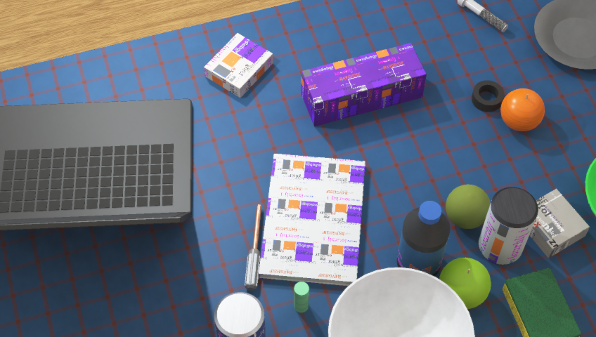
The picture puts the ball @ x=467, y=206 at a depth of 1.51 m.
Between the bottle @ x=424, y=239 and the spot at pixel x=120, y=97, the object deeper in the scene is the spot at pixel x=120, y=97.
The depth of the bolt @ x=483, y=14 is 1.76 m.
